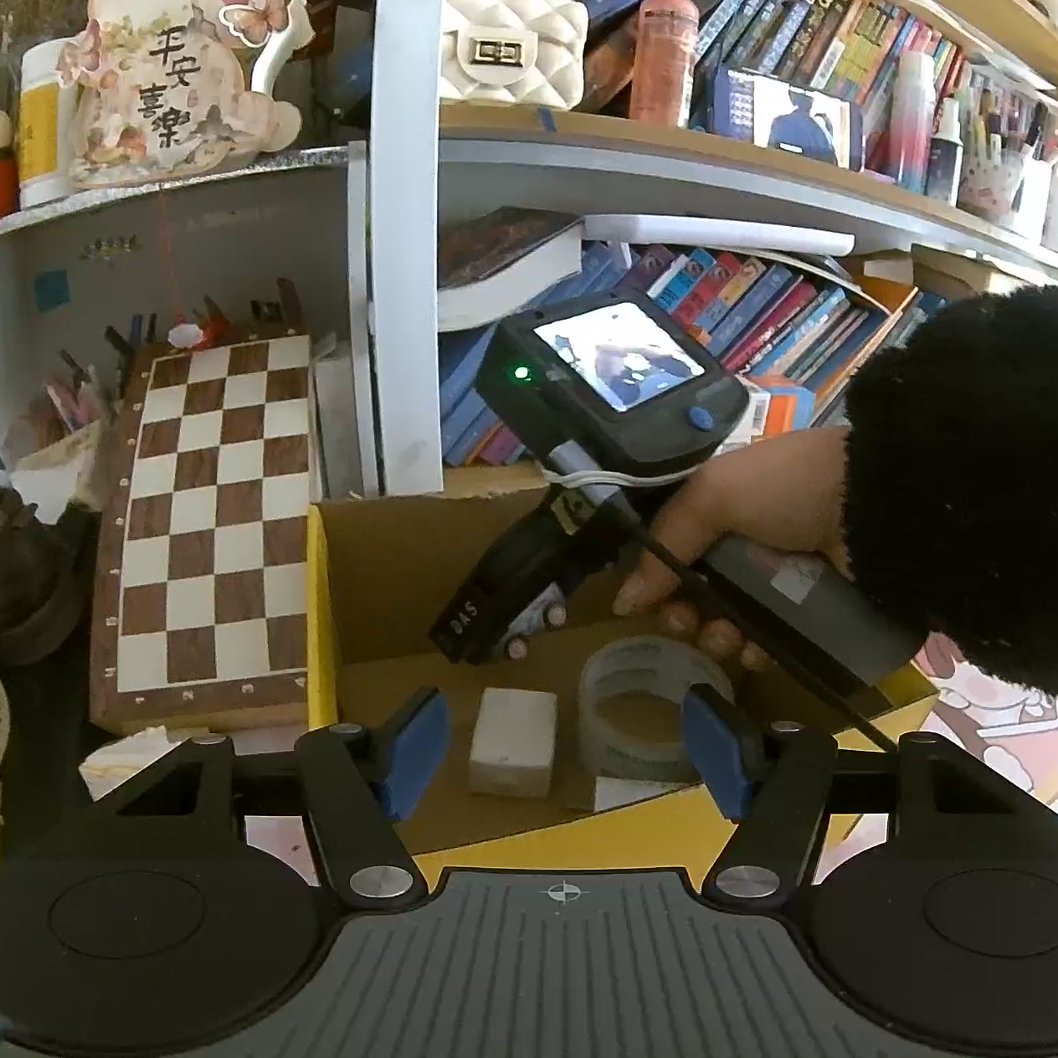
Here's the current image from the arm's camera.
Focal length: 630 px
Prompt: Suppose a robot must pull the chessboard at <199, 572>, not push it, so it ends up further off-centre in the image. Which side of the chessboard at <199, 572> should the gripper hold, left or right?
A. left
B. right
Response: A

Prompt: Which way does the chessboard at <199, 572> travel if it's shoved outward, away from the photo's middle, right or left?
A. left
B. right
Response: A

